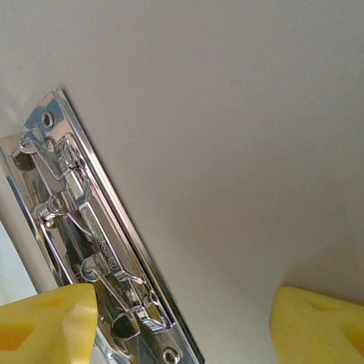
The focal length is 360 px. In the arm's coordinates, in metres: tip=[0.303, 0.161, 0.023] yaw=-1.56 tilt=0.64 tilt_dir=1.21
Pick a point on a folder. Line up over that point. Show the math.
Folder: at (276, 91)
Spot straight below the gripper: (210, 283)
Gap right in the picture ≈ 0.016 m
Gap up in the picture ≈ 0.054 m
Picture right, in the arm's axes = (cos(yaw), sin(yaw)) = (cos(-1.56), sin(-1.56)) = (0.011, -1.000)
Picture up, in the arm's axes = (-sin(yaw), cos(yaw)) = (1.000, 0.011)
Move = gap right × picture right + gap up × picture up = 0.016 × (0.011, -1.000) + 0.054 × (1.000, 0.011) = (0.054, -0.015) m
Target = tip + move = (0.303, 0.161) + (0.054, -0.015) = (0.357, 0.146) m
Length of the move = √(0.054² + (-0.015)²) = 0.056 m
Lined up before the move (within 0.02 m)? 0.056 ≥ 0.02, so no
